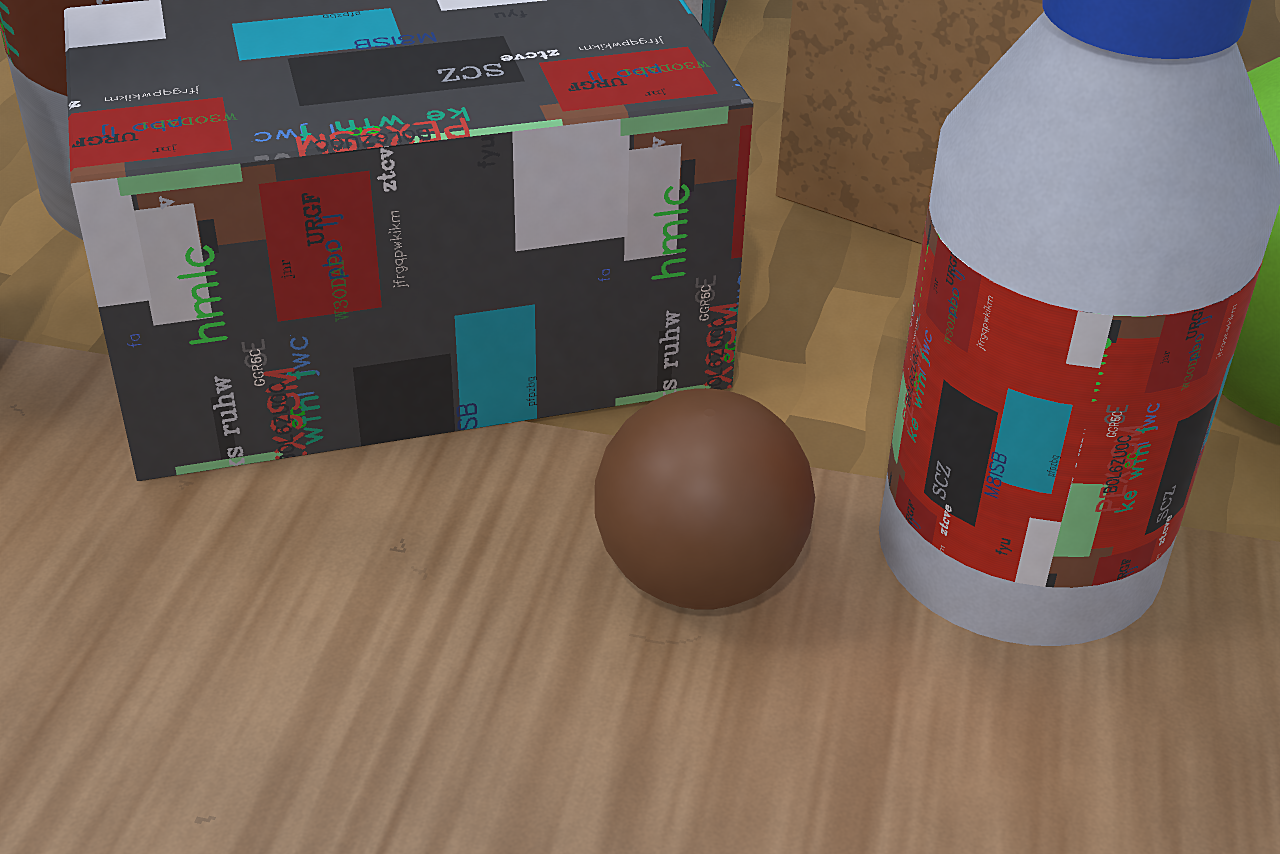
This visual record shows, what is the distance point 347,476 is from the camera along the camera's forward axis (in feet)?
1.100

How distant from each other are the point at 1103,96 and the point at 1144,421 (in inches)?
2.18

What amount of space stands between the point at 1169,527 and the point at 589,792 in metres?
0.112

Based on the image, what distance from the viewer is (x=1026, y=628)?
30.1cm

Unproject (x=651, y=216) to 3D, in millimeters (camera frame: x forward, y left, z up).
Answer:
(326, -2, 41)

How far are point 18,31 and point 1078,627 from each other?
25.9cm

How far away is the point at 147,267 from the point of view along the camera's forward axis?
0.992ft

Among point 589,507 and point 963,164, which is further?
point 589,507

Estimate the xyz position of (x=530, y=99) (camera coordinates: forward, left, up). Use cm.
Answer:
(31.3, 2.0, 6.1)

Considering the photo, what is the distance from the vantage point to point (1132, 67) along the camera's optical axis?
245 millimetres

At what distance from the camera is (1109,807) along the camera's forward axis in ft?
0.906

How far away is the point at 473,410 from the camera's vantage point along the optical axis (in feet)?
1.127

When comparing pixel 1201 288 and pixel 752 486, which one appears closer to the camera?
pixel 1201 288

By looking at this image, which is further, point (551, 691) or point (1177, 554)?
point (1177, 554)

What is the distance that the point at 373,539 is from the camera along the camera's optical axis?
321 millimetres

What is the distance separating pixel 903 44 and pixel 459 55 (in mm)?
110

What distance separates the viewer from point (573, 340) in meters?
0.339
